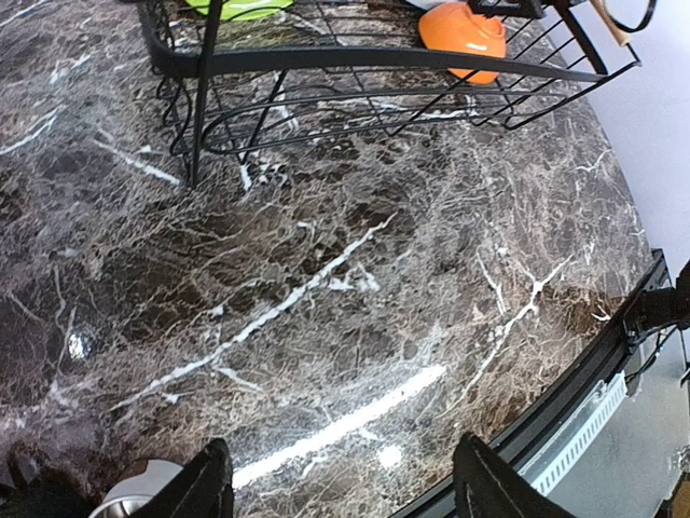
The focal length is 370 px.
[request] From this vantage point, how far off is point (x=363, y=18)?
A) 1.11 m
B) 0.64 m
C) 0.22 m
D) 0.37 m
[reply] D
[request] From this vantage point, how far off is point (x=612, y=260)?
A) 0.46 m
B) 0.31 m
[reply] A
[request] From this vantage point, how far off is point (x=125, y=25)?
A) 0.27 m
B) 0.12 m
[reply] A
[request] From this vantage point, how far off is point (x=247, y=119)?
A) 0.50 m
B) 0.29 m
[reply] B
